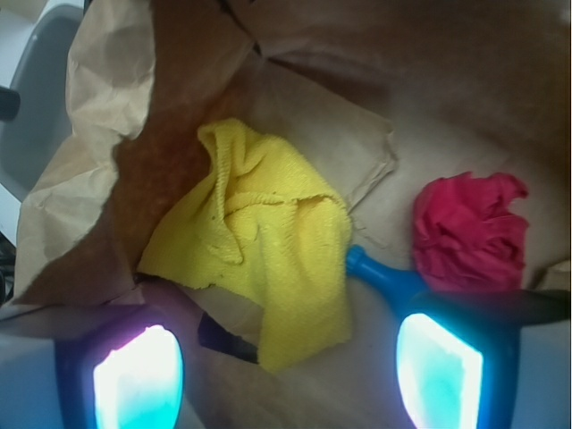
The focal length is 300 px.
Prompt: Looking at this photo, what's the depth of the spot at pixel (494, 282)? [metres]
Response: ~0.110 m

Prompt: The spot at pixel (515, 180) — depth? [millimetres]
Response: ~114 mm

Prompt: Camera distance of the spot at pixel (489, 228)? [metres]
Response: ~0.109 m

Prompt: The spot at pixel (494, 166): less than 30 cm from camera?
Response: yep

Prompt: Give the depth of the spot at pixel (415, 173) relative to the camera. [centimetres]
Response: ~15.2 cm

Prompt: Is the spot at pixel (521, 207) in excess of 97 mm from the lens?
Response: yep

